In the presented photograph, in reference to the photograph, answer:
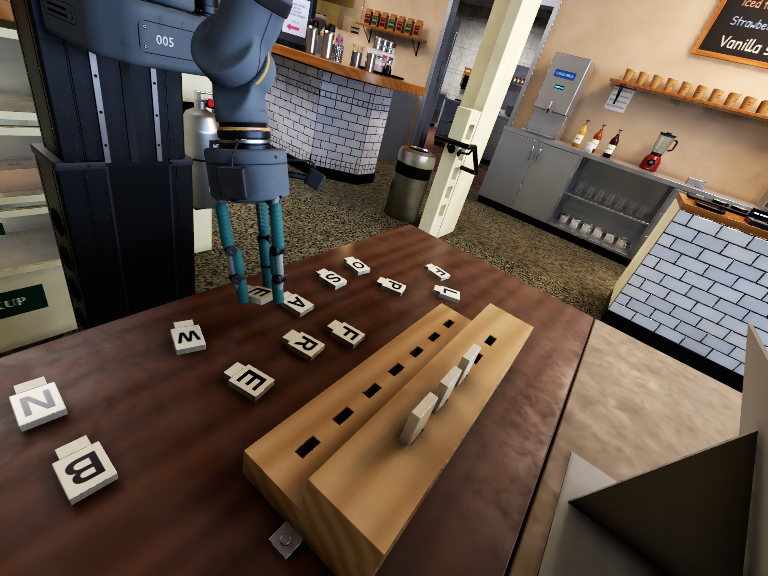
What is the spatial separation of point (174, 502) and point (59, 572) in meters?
0.082

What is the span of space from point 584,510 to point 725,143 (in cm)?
474.3

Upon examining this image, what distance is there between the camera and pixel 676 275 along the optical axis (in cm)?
230.8

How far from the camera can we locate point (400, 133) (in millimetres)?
5303

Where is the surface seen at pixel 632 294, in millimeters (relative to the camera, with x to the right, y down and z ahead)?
(1716, 45, 2481)

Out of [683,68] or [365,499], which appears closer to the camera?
[365,499]

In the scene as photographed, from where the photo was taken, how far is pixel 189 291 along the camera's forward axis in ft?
3.359

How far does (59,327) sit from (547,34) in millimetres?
5126

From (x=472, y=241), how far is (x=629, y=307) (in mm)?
1353

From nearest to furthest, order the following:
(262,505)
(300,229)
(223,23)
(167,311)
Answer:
(262,505), (223,23), (167,311), (300,229)

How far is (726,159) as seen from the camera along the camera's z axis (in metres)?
3.583

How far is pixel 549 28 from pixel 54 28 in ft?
16.250

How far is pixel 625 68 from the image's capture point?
3.809m

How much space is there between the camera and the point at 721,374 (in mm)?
2328

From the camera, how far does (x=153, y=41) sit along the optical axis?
51.2 centimetres

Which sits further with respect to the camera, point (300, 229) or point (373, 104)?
point (373, 104)

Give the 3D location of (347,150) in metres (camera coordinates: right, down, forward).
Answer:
(-0.377, -1.421, 3.711)

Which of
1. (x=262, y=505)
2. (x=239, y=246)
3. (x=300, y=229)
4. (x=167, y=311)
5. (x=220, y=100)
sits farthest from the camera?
(x=300, y=229)

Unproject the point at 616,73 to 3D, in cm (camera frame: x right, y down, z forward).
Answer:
(250.0, -230.7, 386.3)

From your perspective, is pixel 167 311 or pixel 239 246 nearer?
pixel 167 311

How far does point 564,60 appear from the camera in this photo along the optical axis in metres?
3.805

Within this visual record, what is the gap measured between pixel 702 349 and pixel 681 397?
225.2 centimetres

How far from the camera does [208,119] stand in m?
1.580
